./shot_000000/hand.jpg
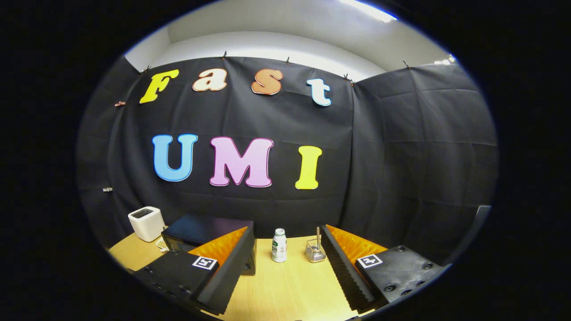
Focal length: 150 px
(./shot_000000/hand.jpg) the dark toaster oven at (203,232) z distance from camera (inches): 15.5
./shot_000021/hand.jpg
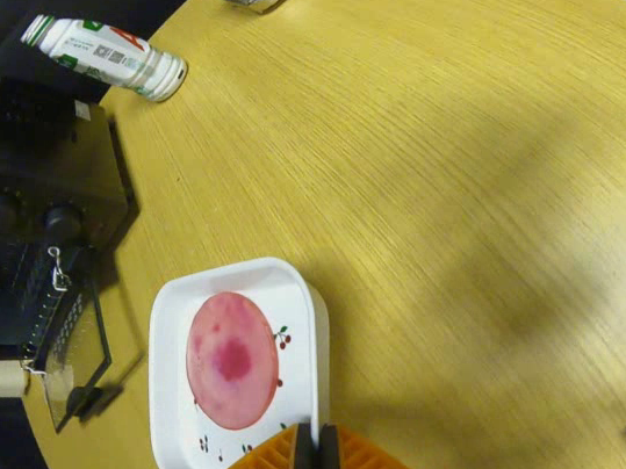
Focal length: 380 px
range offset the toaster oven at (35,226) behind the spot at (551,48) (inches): 4.6
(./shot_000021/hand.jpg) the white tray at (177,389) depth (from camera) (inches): 8.2
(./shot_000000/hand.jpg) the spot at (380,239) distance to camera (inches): 30.4
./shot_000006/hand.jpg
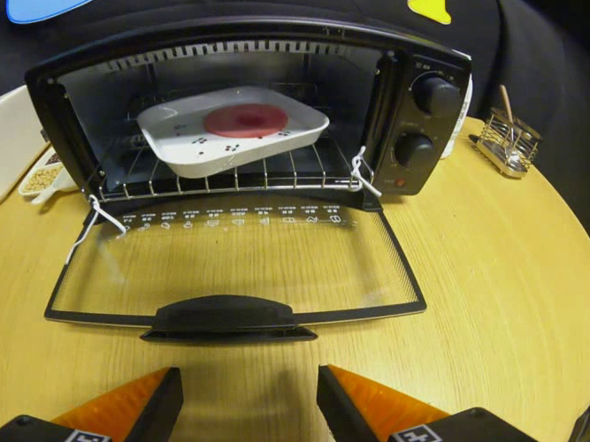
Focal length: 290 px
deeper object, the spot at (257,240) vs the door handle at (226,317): spot at (257,240)
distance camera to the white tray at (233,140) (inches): 8.5
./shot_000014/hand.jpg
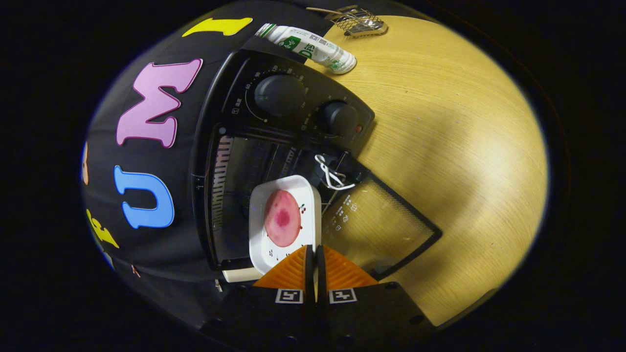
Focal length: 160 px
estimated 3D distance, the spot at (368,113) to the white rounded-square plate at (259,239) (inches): 9.7
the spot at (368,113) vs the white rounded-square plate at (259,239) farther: white rounded-square plate at (259,239)
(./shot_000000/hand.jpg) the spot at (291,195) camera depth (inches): 37.4
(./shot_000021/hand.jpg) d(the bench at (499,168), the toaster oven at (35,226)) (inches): 14.7
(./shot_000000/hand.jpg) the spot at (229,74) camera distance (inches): 30.5
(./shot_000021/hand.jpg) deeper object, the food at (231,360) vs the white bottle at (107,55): white bottle
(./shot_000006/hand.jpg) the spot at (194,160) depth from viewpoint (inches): 7.6
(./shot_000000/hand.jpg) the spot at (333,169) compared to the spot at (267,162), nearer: spot at (267,162)
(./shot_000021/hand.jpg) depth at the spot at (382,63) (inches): 9.3
